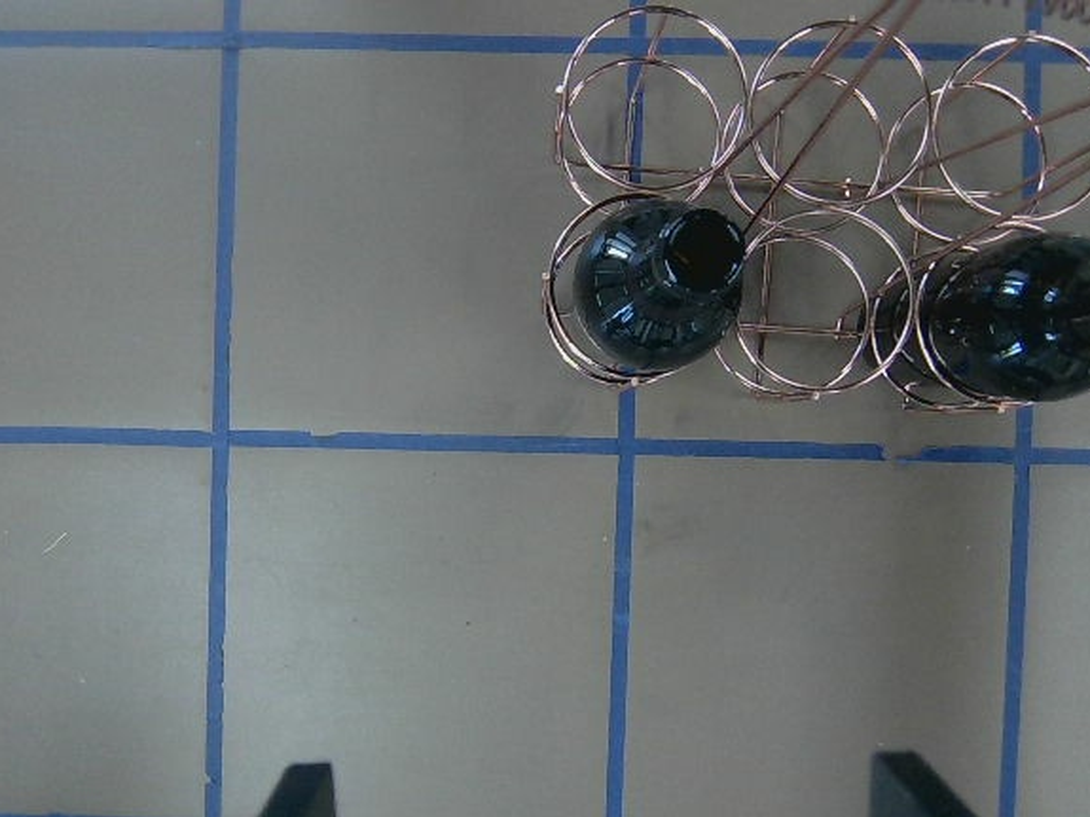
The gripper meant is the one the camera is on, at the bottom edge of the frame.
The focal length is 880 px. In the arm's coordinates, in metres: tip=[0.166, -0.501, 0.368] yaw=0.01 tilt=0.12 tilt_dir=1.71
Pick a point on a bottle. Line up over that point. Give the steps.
Bottle: pixel (660, 266)
Going straight down, the gripper lands at: (564, 569)
Offset right in the picture ≈ 0.028 m
Offset up in the picture ≈ 0.121 m
Picture right, in the arm's axes = (cos(yaw), sin(yaw)) = (cos(0.01), sin(0.01)) = (1.000, 0.010)
Picture up, in the arm's axes = (-sin(yaw), cos(yaw)) = (-0.010, 1.000)
Move = offset right × picture right + offset up × picture up = 0.028 × (1.000, 0.010) + 0.121 × (-0.010, 1.000) = (0.027, 0.121) m
Target = tip + move = (0.166, -0.501) + (0.027, 0.121) = (0.193, -0.380) m
Length of the move = √(0.027² + 0.121²) = 0.124 m
Lined up before moving (within 0.02 m)? 0.124 ≥ 0.02, so no
